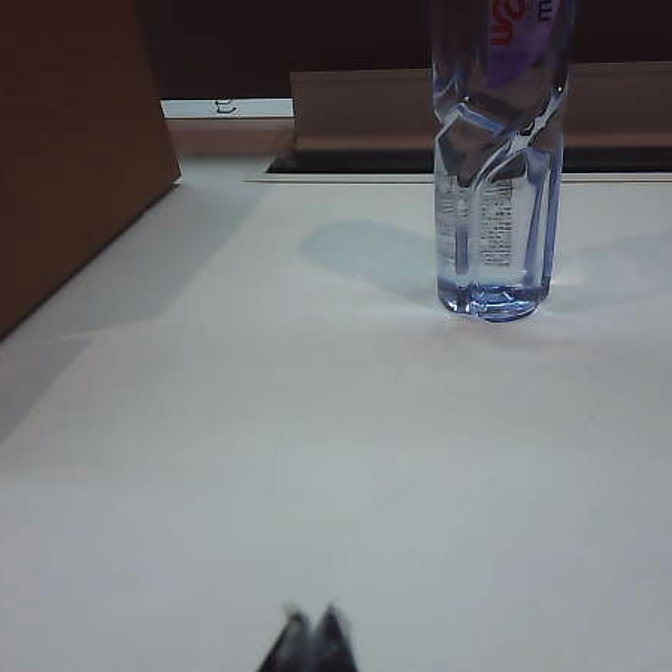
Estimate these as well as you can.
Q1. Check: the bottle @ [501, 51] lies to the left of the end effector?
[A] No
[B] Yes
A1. A

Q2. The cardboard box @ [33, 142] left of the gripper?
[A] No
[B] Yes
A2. B

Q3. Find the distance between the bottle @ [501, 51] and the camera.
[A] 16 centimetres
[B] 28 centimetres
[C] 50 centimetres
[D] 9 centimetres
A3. B

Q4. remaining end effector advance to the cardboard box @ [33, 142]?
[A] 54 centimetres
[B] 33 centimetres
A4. B

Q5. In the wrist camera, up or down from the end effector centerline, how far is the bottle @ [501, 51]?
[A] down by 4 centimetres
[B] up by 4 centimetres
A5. B

